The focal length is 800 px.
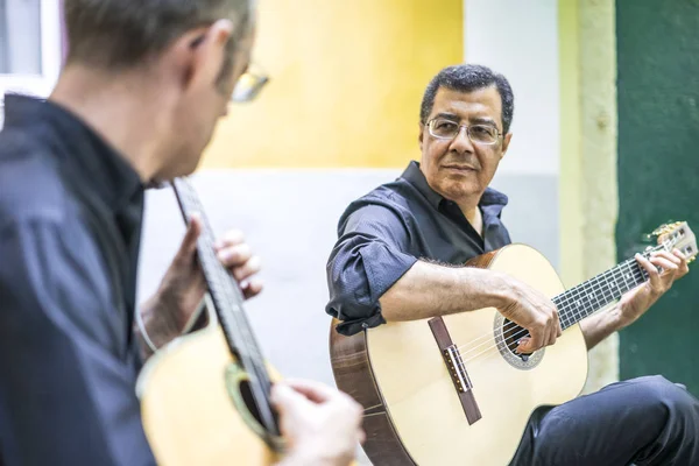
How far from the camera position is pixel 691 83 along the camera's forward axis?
366 centimetres

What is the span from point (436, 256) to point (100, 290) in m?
1.64

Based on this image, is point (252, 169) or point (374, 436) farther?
point (252, 169)

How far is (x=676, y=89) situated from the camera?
12.1ft

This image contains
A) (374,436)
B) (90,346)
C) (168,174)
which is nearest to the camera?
(90,346)

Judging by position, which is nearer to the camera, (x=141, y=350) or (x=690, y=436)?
(x=141, y=350)

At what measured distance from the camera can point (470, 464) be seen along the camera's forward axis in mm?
2207

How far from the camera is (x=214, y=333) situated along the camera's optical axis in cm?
124

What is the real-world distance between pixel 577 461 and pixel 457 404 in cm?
40

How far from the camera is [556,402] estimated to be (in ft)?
8.07

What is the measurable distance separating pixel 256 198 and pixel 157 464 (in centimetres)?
213

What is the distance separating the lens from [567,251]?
3.78 metres

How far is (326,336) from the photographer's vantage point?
3.10 meters

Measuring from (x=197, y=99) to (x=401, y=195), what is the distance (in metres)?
1.48

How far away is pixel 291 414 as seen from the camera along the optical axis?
103cm

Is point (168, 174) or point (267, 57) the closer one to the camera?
point (168, 174)

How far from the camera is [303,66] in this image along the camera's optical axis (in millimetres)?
3090

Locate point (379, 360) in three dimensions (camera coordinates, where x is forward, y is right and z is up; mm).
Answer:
(2096, 78, -335)

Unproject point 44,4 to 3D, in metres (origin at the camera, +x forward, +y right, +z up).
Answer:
(2.75, -1.05, 0.79)

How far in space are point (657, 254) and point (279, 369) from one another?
1.44 metres

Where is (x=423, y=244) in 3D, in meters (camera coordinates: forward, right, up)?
(2.39, 0.22, -0.03)

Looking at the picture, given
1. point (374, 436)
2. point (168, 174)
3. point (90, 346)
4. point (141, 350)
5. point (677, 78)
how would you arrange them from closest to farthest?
1. point (90, 346)
2. point (168, 174)
3. point (141, 350)
4. point (374, 436)
5. point (677, 78)

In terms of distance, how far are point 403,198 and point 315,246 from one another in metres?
0.74
